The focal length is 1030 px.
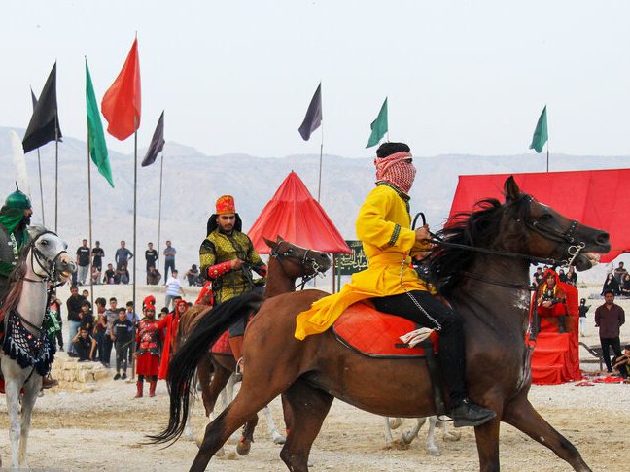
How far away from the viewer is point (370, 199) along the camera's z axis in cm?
790

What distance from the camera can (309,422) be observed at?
8.05m

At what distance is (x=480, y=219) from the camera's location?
8.05m

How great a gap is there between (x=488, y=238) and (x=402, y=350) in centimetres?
113

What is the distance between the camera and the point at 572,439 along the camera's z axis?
12560 millimetres

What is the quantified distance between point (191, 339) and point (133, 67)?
671 inches

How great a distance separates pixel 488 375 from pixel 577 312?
44.5 feet

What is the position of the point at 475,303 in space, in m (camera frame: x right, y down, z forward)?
(1.23, 0.52, 7.87)

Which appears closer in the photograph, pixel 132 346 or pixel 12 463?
pixel 12 463

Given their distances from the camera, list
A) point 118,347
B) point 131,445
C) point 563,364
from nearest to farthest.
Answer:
point 131,445
point 563,364
point 118,347

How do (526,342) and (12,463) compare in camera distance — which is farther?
(12,463)

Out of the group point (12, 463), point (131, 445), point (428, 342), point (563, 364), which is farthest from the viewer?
point (563, 364)

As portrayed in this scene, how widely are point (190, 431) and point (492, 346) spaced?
6.16 metres

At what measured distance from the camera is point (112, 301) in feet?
87.7

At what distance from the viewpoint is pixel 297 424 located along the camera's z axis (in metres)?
8.07

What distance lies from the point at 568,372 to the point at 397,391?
1305 centimetres

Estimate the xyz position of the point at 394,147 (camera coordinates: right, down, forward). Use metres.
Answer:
(0.64, -0.72, 8.29)

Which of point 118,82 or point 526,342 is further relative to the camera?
point 118,82

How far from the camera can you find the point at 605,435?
12.9 metres

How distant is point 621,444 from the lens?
39.3 ft

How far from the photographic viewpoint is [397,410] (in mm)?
7808

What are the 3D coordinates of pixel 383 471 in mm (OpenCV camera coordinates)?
(677, 2330, 10161)

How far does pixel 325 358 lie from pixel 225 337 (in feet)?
13.1
